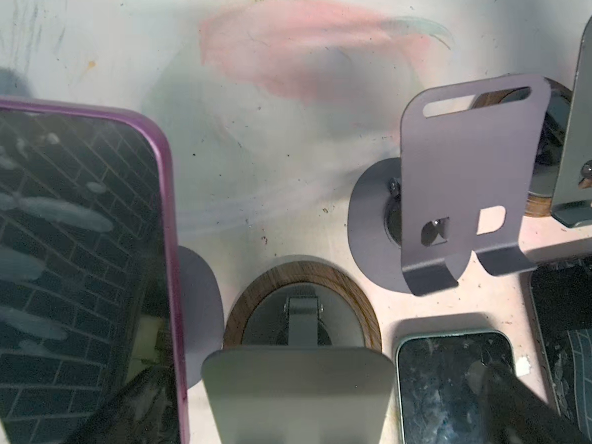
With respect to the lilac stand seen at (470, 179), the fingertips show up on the left side of the frame.
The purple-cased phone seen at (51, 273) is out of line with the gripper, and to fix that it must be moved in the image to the right.
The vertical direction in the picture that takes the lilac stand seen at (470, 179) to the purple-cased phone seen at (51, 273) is down.
